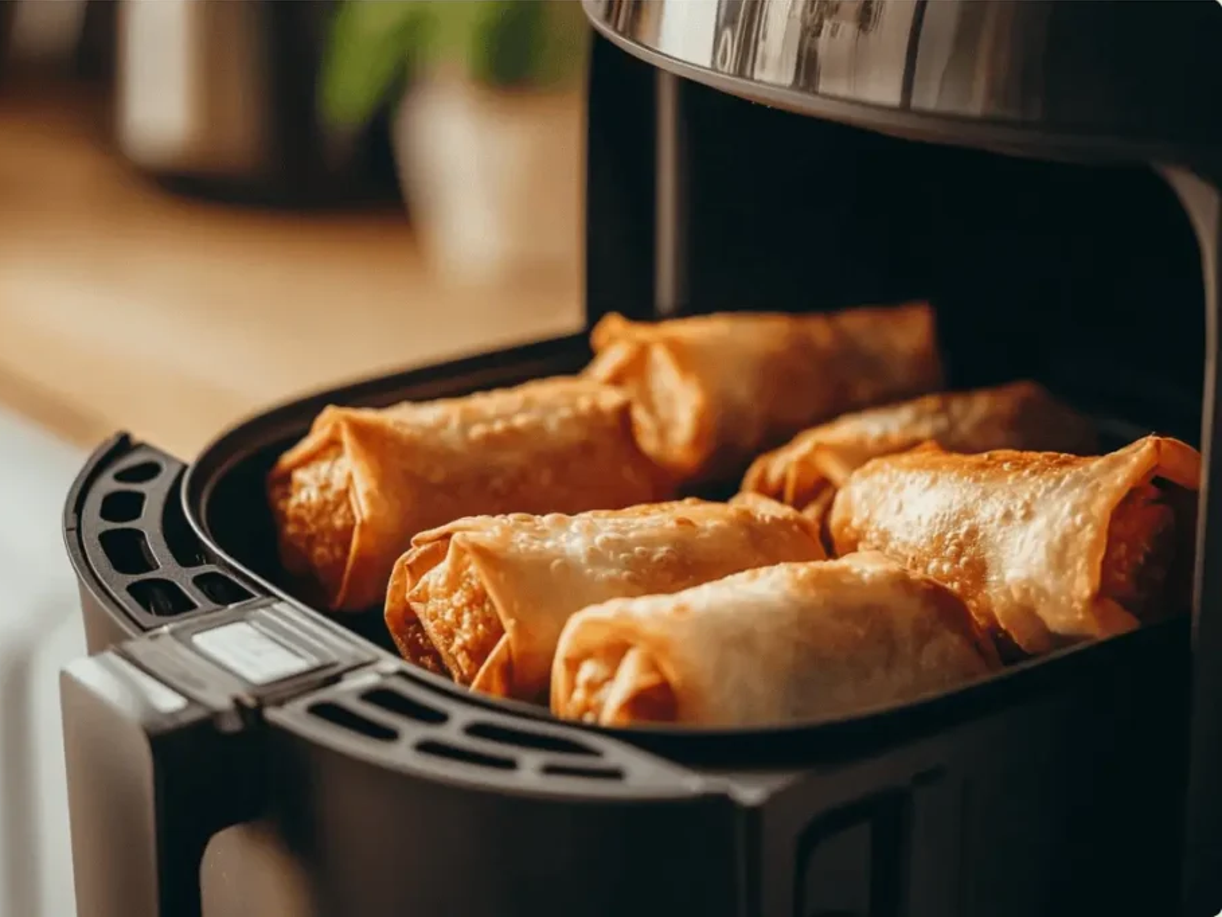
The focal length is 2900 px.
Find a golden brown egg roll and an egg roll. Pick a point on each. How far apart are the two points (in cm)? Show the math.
Golden brown egg roll: at (558, 573), depth ≈ 67.8 cm
Egg roll: at (770, 648), depth ≈ 63.3 cm
Offset in the image plane ≈ 4.8 cm
Depth offset = 67.8 − 63.3 = 4.5 cm
Total distance = √(offset in the image plane² + depth offset²) = √(4.8² + 4.5²) = 6.6 cm
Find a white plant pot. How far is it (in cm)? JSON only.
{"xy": [492, 180], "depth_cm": 128.1}
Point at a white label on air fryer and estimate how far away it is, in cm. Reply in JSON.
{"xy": [249, 652], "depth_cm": 62.7}
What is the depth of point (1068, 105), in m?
0.57
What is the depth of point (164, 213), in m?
1.43
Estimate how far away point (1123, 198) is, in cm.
82.0
